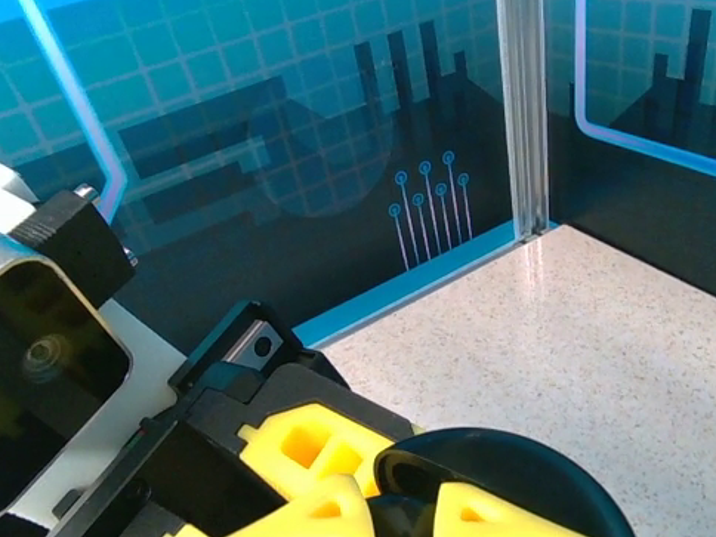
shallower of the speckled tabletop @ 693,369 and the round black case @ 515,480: The round black case.
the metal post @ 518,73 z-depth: 744mm.
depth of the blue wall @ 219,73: 603mm.
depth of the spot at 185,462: 138mm.
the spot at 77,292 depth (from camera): 108mm.
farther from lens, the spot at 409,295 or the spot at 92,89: The spot at 409,295.
